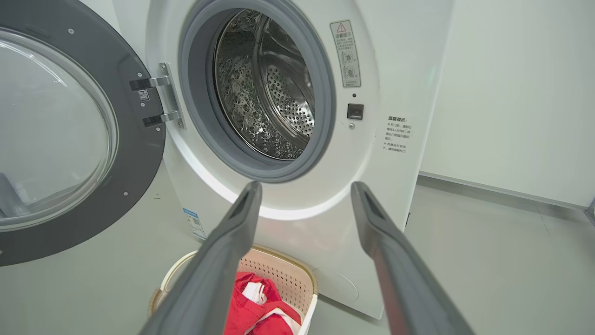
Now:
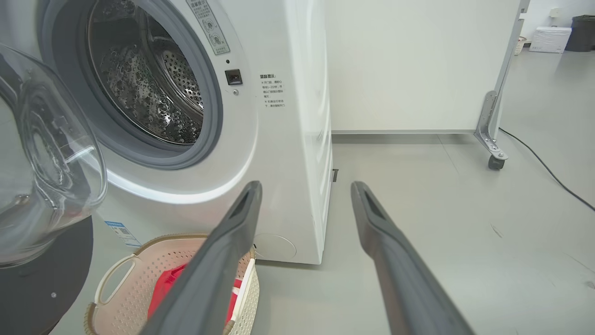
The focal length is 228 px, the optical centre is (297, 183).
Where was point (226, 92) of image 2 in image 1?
[340, 124]
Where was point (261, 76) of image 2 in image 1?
[389, 117]
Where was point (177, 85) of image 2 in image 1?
[272, 97]
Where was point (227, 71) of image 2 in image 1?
[349, 104]
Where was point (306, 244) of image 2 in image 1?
[369, 292]
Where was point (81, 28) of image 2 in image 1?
[214, 36]
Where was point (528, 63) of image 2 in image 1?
out of view
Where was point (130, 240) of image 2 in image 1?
[198, 230]
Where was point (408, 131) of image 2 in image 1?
[501, 189]
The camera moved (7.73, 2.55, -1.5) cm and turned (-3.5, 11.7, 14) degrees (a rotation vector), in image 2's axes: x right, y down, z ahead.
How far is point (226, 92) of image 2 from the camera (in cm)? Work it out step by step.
In image 1: (340, 124)
Lens distortion: small
With the camera's turn undone = (340, 124) rotated by (3.5, -11.7, -14) degrees = (276, 107)
Disparity in x = 276 - 226 = 50 px
Pixels from centre = 276 - 297 = -21 px
Depth = (focal length * move right - pixels from centre * move ahead) / disparity = (228 * 7.73 - (-21) * (-1.5)) / 50 = (1762.44 - 31.5) / 50 = 1730.94 / 50 = 34.6 cm
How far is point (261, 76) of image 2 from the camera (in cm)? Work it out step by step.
In image 1: (389, 117)
Lens distortion: small
With the camera's turn undone = (389, 117) rotated by (3.5, -11.7, -14) degrees = (321, 91)
Disparity in x = 321 - 261 = 60 px
Pixels from centre = 321 - 297 = 24 px
Depth = (focal length * move right - pixels from centre * move ahead) / disparity = (228 * 7.73 - 24 * (-1.5)) / 60 = (1762.44 - (-36)) / 60 = 1798.44 / 60 = 30.0 cm
